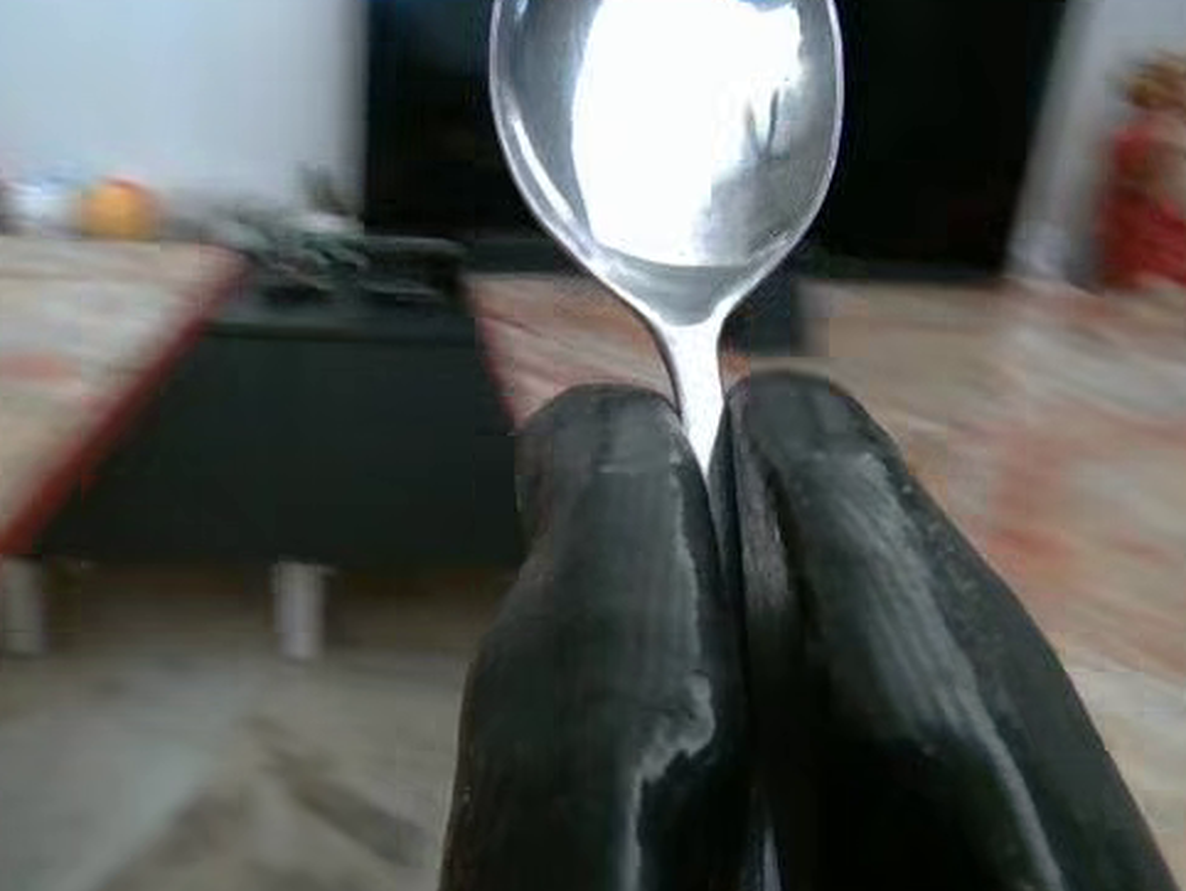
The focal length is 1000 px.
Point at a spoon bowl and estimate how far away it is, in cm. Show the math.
Position in the image: (672, 79)
Edge pixels: (505, 153), (837, 153)
Apparent size = 837 - 505 = 332 px
Real size ≈ 4.0 cm
Distance from the camera = focal length * real size / apparent size = 1000 * 4.0 / 332 = 12.0 cm
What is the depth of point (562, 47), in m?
0.12
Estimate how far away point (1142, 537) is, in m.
0.46
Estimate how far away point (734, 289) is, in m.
0.11
